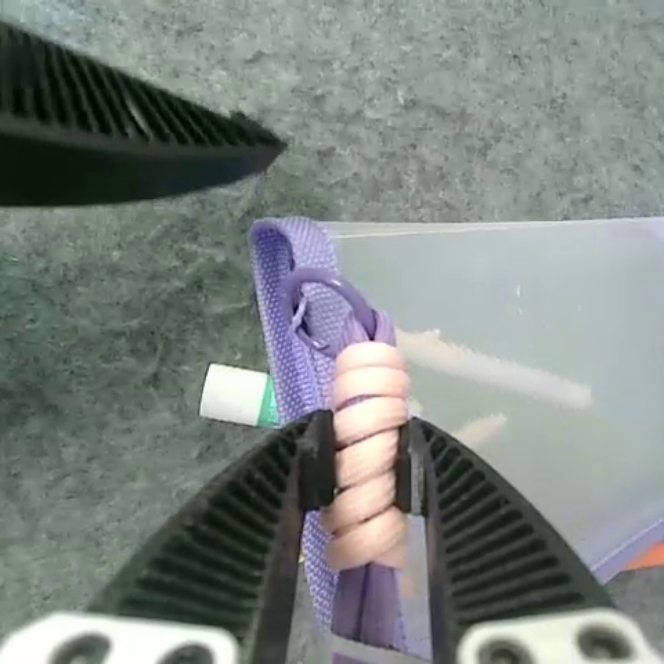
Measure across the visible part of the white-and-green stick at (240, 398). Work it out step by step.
Physical span ~ 2.0 cm
Edges: (235, 424), (246, 370)
Span in pixels = sqrt((246 - 235)**2 + (424 - 370)**2) = 55 px
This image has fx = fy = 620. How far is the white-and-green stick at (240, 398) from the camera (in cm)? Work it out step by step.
Depth = focal length * physical span / span in pixels = 620 * 2.0 / 55 = 22.5 cm
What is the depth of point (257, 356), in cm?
24.4
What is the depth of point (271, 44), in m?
0.272
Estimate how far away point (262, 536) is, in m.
0.095
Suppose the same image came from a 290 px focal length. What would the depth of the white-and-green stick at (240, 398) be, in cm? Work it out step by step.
Depth = focal length * physical span / span in pixels = 290 * 2.0 / 55 = 10.5 cm
